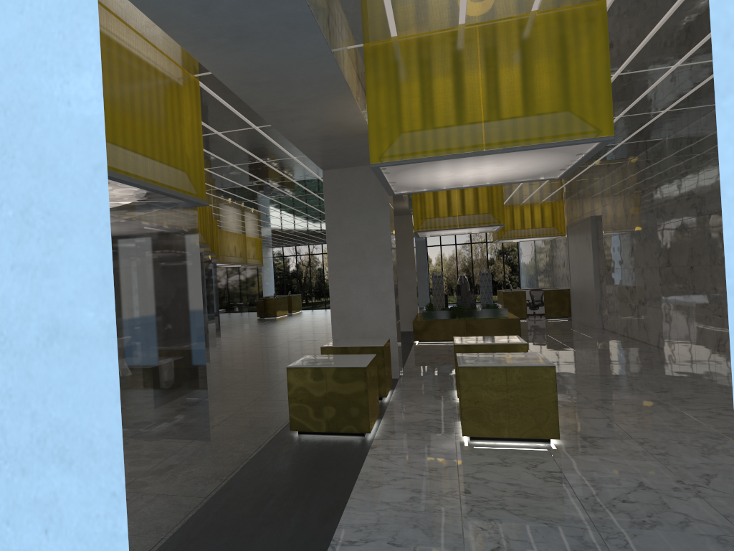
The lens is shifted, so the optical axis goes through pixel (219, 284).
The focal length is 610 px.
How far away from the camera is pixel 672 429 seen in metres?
9.22

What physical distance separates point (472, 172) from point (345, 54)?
2.95 meters

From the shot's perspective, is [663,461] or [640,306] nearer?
[663,461]

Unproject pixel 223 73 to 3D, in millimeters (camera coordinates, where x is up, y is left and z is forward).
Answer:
(2834, -86, 8212)

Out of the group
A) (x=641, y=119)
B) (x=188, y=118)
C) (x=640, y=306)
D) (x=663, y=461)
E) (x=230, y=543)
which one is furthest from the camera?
(x=640, y=306)

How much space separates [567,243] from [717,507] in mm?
26450

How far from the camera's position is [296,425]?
994cm

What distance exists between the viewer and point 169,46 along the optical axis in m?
8.54

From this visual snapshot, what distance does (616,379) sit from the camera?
44.1 ft

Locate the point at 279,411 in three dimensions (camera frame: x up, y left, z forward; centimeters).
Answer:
(-249, -120, 1204)

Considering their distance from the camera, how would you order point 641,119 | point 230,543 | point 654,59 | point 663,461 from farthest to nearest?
1. point 641,119
2. point 654,59
3. point 663,461
4. point 230,543

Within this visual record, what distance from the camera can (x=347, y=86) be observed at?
29.6 ft

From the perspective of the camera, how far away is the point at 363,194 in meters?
15.5

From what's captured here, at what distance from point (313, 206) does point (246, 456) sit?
2006 centimetres

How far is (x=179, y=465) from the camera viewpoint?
868 cm

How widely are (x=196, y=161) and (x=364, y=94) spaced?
358 cm

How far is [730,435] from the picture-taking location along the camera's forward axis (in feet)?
28.6

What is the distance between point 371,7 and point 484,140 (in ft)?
7.84

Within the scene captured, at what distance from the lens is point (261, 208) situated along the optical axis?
89.3 ft

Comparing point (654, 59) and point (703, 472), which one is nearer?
point (703, 472)

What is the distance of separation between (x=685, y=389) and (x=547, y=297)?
65.2 feet

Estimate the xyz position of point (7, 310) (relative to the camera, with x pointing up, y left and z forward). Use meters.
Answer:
(-0.04, 0.32, 0.93)
